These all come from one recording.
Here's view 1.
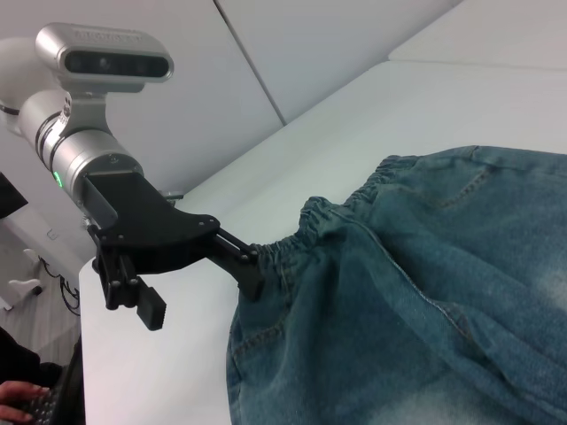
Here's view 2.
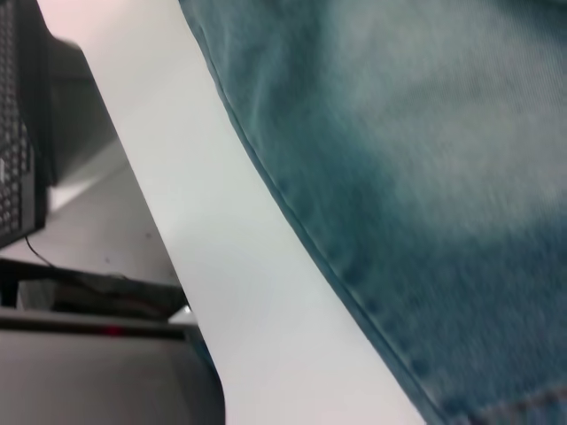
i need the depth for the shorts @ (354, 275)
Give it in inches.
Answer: 10.3 in.
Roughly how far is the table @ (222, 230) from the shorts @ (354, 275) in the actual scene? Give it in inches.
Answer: Around 3.8 in.
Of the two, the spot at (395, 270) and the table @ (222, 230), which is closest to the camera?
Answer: The spot at (395, 270) is in front.
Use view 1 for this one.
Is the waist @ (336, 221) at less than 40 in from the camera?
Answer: yes
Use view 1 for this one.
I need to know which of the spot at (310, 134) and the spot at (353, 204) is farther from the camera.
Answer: I'd go with the spot at (310, 134).
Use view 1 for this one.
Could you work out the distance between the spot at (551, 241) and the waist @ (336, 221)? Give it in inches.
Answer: About 7.1 in.
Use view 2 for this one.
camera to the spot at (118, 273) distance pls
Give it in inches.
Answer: Depth: 37.4 in.
